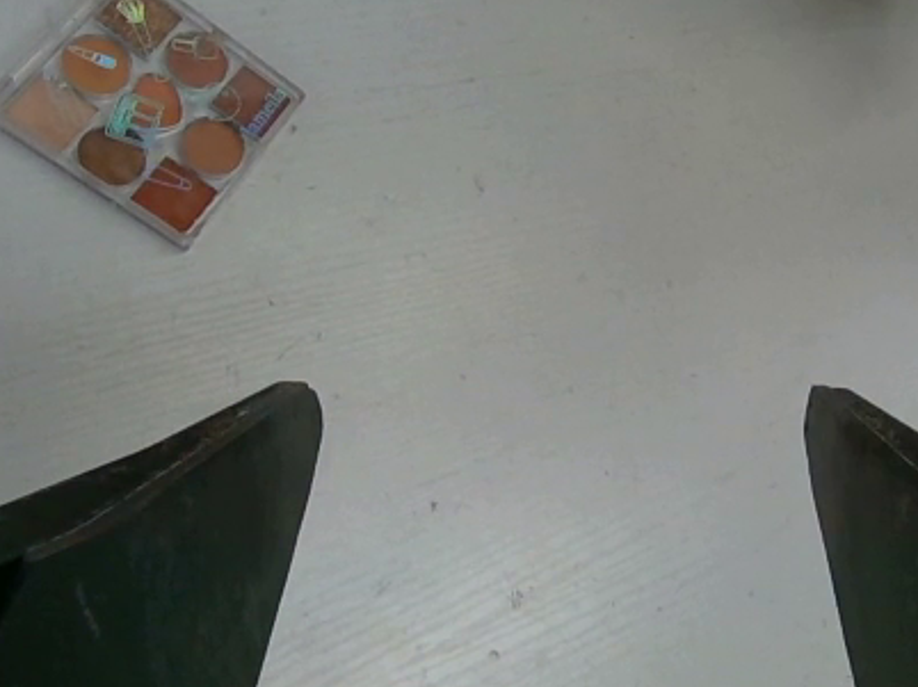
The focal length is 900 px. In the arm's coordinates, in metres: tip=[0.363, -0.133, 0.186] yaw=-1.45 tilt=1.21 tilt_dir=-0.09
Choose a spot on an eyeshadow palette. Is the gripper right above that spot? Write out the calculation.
Eyeshadow palette: pixel (138, 97)
Spot straight below the gripper: (322, 475)
Gap right in the image ≈ -0.069 m
Gap up in the image ≈ 0.113 m
Image right, in the arm's axes = (cos(yaw), sin(yaw)) = (cos(-1.45), sin(-1.45)) = (0.121, -0.993)
Image up, in the arm's axes = (-sin(yaw), cos(yaw)) = (0.993, 0.121)
Move = gap right × image right + gap up × image up = -0.069 × (0.121, -0.993) + 0.113 × (0.993, 0.121) = (0.104, 0.082) m
Goal = tip + move = (0.363, -0.133) + (0.104, 0.082) = (0.467, -0.051) m
Length of the move = √(0.104² + 0.082²) = 0.132 m
Lined up (within 0.02 m)? 0.132 ≥ 0.02, so no
